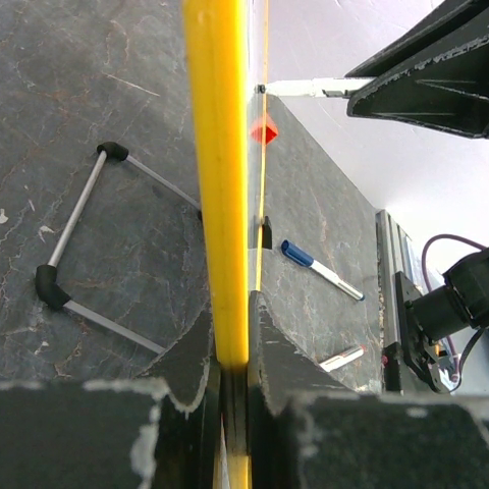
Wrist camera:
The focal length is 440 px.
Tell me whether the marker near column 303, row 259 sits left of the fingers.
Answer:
no
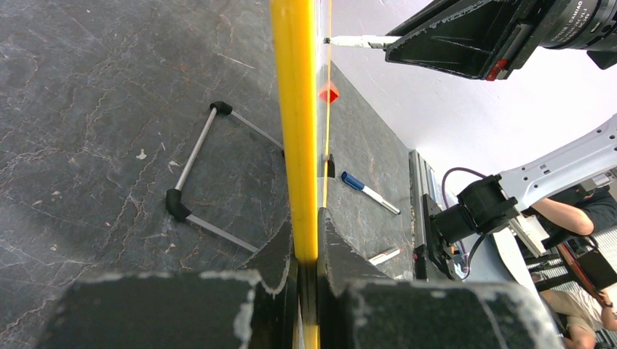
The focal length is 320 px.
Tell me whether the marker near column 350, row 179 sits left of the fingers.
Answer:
no
